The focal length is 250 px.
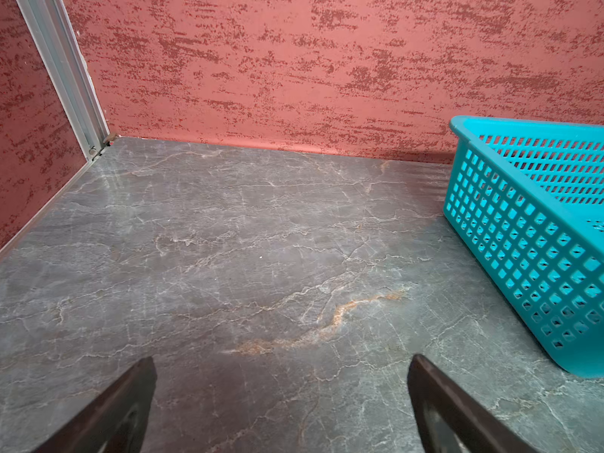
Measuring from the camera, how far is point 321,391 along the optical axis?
0.184 metres

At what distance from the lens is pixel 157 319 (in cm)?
19.8

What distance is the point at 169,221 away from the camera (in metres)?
0.273

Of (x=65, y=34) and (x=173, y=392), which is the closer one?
(x=173, y=392)

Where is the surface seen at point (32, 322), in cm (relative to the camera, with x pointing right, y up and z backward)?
(-20.8, -7.0, -18.0)

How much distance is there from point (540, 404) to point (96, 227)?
1.357ft

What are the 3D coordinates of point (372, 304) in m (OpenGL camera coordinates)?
(0.064, -0.067, -0.241)

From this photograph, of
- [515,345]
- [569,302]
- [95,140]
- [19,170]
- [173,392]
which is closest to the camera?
[173,392]

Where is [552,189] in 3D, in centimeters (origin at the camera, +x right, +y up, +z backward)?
(33.8, 4.7, -37.6)

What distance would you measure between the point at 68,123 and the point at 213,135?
210 mm

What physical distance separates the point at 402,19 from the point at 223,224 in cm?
33.8

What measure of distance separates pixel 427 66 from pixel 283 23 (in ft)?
0.703

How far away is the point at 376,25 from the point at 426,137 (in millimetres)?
194

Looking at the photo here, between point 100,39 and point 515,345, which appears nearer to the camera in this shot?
point 515,345

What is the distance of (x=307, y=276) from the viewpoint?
0.251 metres

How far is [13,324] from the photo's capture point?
0.176 m

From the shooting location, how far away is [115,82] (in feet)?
1.179

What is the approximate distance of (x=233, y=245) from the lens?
0.264 m

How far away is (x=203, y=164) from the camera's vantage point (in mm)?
359

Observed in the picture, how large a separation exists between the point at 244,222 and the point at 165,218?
8.9 cm

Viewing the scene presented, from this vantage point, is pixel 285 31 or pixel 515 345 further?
pixel 285 31

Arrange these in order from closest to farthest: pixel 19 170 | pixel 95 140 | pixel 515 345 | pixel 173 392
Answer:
pixel 173 392 < pixel 515 345 < pixel 19 170 < pixel 95 140

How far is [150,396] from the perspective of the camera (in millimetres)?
85
